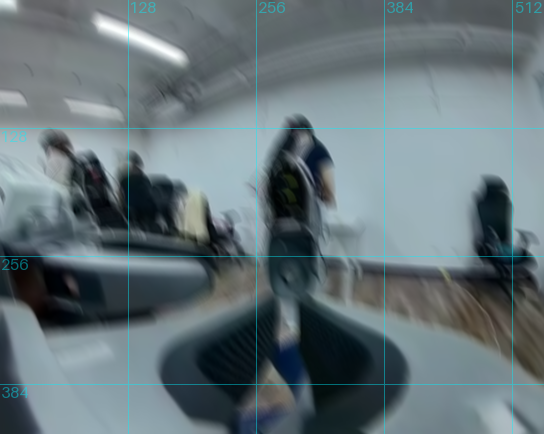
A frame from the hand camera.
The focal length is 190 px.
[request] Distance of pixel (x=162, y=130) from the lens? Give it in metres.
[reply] 4.45 m.
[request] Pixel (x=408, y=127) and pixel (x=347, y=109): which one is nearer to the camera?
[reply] Pixel (x=408, y=127).
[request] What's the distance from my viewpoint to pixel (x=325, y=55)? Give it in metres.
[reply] 1.72 m.
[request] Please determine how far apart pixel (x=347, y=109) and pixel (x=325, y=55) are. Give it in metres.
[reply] 0.73 m.
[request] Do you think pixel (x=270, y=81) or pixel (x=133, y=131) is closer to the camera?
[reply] Pixel (x=270, y=81).
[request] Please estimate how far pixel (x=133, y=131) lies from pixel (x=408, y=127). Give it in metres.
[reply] 6.36 m.
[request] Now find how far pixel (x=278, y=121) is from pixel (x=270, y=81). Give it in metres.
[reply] 0.78 m.
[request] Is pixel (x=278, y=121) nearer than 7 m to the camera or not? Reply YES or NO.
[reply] YES.
